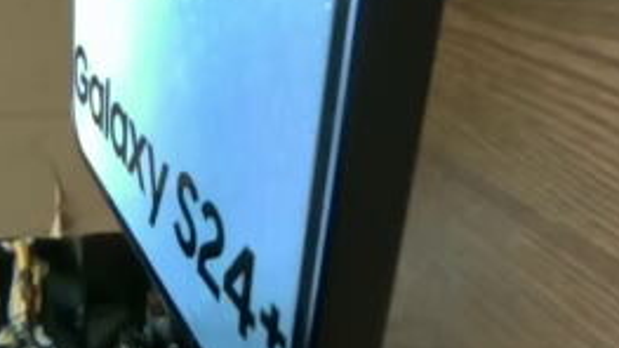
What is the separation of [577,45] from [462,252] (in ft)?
0.379

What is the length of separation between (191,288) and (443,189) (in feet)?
0.992

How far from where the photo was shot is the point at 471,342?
0.366 meters

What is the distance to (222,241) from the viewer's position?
7.7 centimetres

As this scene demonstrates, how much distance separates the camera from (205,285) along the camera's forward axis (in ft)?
0.265

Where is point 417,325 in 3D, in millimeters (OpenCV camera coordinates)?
(53, 76, 405)

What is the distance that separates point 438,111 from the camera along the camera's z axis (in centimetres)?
37.4

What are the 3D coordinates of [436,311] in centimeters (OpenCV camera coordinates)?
(6.0, 6.6, 38.9)

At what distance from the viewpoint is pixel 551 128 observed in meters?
0.310

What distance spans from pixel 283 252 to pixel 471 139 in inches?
11.81

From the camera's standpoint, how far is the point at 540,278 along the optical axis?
0.323 metres

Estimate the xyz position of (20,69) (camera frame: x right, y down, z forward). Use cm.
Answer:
(-31.9, -11.5, 80.3)

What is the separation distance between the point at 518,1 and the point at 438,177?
0.315 ft

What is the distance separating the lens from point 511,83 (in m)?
0.328

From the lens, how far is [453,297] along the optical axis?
1.234ft

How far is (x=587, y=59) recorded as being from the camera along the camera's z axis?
0.955ft

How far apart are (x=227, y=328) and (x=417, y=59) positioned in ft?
0.113

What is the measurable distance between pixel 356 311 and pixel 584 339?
26.6cm

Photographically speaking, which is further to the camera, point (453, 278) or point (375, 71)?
point (453, 278)
